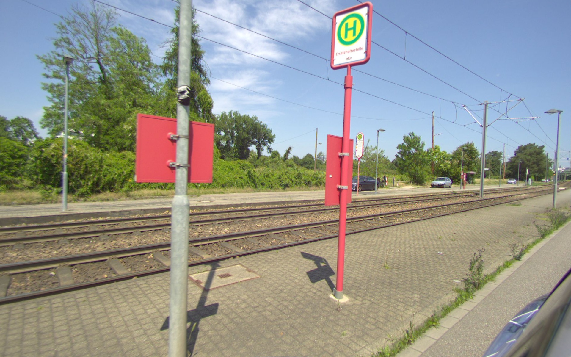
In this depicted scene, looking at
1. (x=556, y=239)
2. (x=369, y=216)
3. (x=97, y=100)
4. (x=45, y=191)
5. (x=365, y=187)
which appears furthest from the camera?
(x=365, y=187)

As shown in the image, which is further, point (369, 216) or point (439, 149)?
point (439, 149)

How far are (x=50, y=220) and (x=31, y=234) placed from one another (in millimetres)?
962

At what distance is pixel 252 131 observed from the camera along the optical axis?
7679cm

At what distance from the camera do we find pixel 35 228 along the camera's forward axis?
7.28 meters

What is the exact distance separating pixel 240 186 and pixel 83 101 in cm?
1886

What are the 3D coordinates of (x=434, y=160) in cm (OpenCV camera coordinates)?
(2443, -222, 4711)

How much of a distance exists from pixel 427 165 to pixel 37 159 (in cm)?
4346

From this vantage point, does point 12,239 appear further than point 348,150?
Yes

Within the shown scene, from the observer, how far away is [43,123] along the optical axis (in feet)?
73.5

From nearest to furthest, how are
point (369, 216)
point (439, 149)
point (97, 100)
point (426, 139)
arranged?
point (369, 216)
point (97, 100)
point (426, 139)
point (439, 149)

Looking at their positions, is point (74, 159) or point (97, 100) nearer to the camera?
point (74, 159)

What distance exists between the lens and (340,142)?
3318mm

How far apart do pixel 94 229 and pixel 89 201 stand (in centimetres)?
809

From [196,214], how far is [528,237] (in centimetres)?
929

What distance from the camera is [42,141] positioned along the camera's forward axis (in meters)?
13.7

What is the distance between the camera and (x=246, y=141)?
77240 mm

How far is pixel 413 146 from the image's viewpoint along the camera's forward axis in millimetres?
41950

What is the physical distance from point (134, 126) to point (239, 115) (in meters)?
51.0

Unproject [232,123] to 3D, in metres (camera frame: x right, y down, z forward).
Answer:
(-11.82, -11.99, 70.60)

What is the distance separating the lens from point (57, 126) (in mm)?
21347

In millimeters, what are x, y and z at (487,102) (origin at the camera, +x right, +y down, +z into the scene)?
(16157, -5461, 23184)

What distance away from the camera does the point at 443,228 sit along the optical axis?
7.50m
